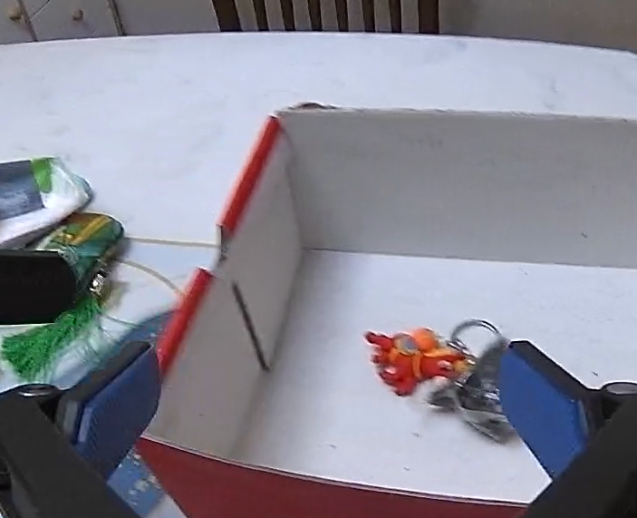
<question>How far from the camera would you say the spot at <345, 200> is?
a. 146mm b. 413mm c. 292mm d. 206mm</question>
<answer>b</answer>
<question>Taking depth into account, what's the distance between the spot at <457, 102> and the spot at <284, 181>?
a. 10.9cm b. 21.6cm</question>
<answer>b</answer>
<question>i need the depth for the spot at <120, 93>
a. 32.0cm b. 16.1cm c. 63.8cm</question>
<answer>c</answer>
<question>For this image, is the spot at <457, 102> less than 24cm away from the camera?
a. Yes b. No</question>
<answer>b</answer>
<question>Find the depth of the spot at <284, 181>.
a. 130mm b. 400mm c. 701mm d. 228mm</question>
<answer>b</answer>
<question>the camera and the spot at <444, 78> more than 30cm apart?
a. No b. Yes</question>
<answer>b</answer>
